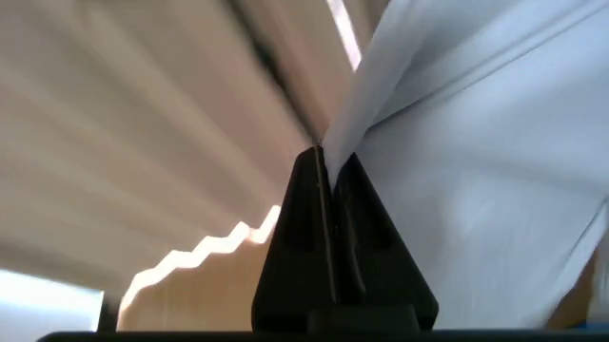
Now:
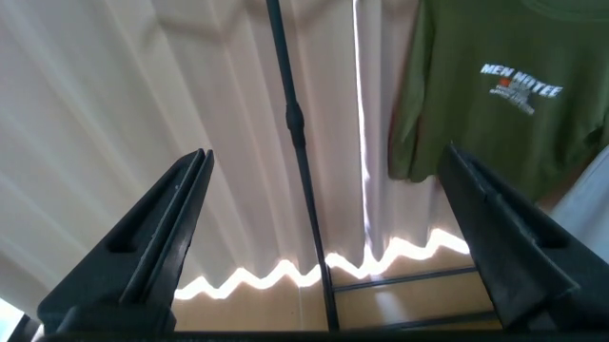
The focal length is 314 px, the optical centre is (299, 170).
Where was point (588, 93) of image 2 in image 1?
out of view
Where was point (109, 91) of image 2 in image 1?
[77, 75]
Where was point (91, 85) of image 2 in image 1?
[56, 75]
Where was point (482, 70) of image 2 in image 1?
out of view
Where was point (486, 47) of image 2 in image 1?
out of view
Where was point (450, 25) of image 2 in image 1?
out of view
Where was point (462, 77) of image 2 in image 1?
out of view
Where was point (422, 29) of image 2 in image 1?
out of view
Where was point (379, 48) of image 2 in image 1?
out of view
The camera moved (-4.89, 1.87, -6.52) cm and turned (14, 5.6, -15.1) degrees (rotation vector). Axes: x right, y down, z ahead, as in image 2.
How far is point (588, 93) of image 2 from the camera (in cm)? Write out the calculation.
Same point in image 1: out of view, so can't triangulate
Depth by eye ≈ 49.3 cm
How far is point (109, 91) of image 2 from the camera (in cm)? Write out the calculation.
Same point in image 1: (77, 75)
Lens distortion: small
Without the rotation = (77, 75) rotated by (-14, -5.6, 15.1) degrees = (68, 92)
Parallax in x = 68 - 109 = -41 px
Pixels from centre = 68 - 299 = -231 px
Depth = (focal length × move right - pixels from centre × move ahead) / parallax = (314 × (-4.89) - (-231) × (-6.52)) / (-41) = (-1535.46 - 1506.12) / (-41) = -3041.58 / (-41) = 74.2 cm
